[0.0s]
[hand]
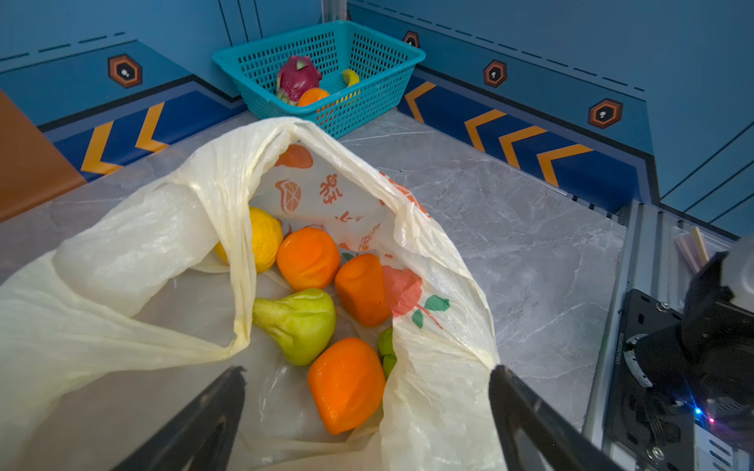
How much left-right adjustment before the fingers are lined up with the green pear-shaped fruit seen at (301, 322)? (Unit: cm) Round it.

left: 6

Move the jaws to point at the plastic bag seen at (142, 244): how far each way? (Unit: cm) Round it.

left: 13, up: 1

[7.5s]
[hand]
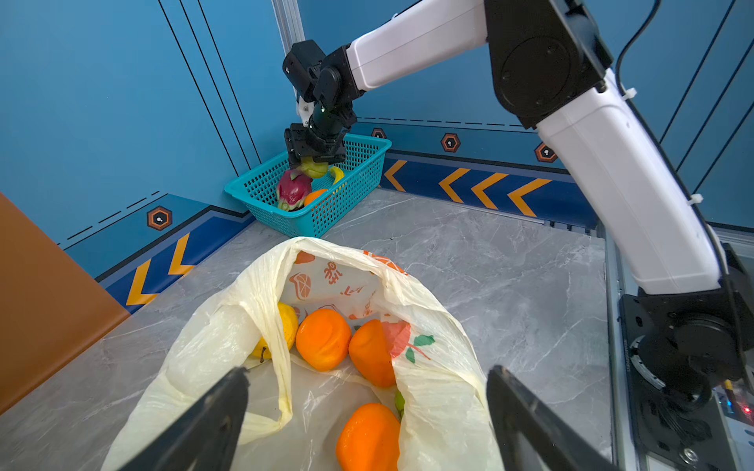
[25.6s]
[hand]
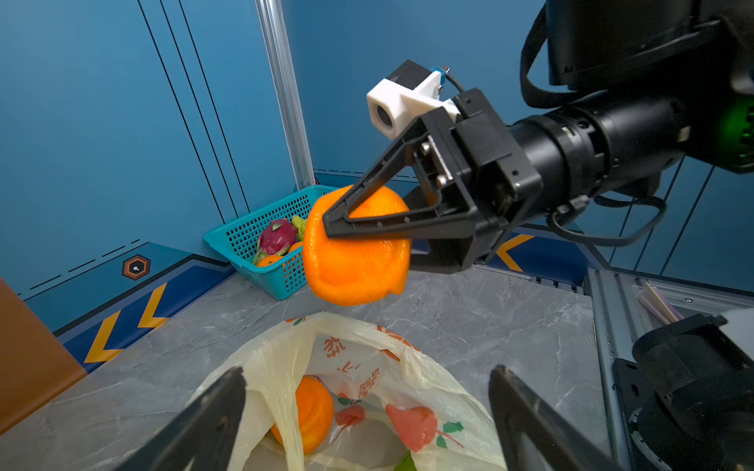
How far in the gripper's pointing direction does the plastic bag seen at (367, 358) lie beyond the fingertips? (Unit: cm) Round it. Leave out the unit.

14

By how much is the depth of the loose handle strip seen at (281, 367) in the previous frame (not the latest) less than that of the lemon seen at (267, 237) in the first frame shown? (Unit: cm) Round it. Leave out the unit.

8

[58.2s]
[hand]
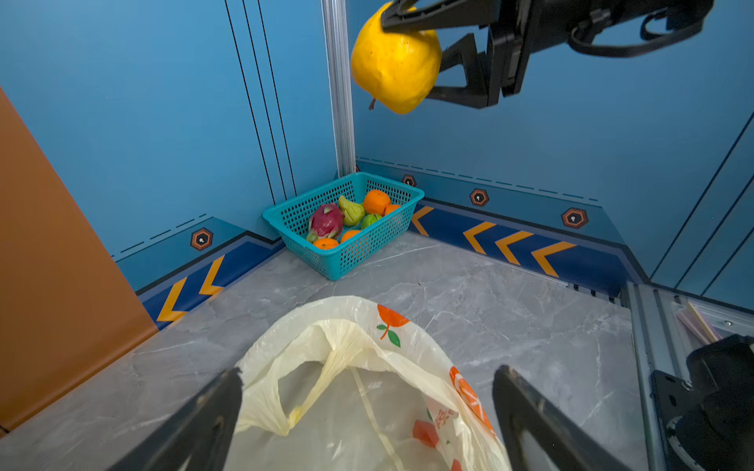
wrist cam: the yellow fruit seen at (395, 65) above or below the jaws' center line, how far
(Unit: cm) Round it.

up: 10

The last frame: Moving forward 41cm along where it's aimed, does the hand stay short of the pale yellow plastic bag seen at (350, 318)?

No.

